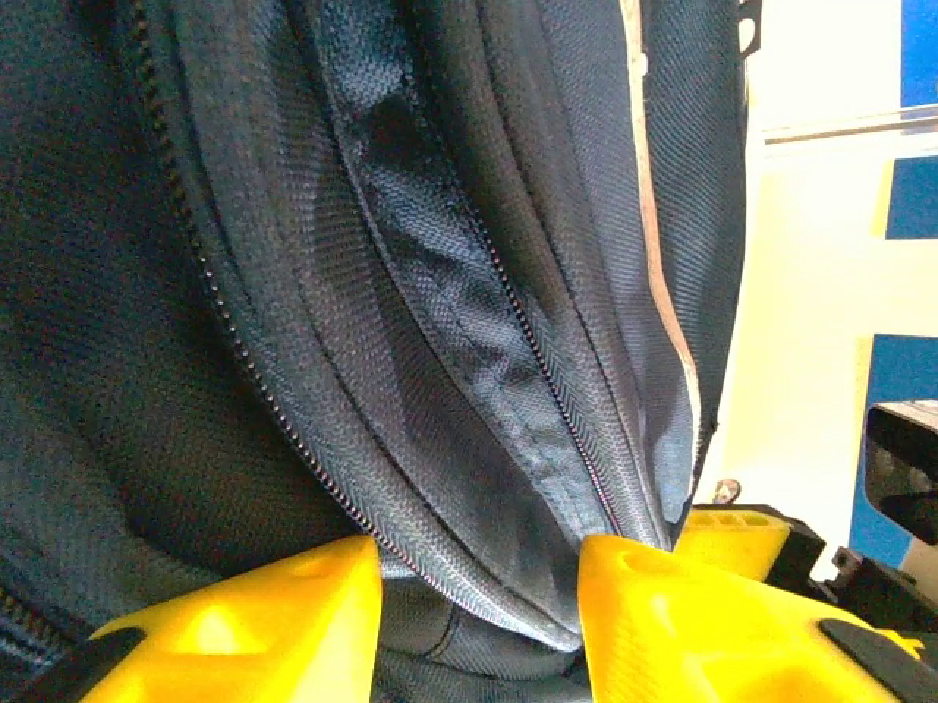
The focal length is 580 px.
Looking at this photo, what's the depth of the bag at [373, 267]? about 8 centimeters
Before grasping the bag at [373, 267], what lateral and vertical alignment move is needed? left: 2 centimeters and up: 5 centimeters
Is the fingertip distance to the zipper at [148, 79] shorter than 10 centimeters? yes
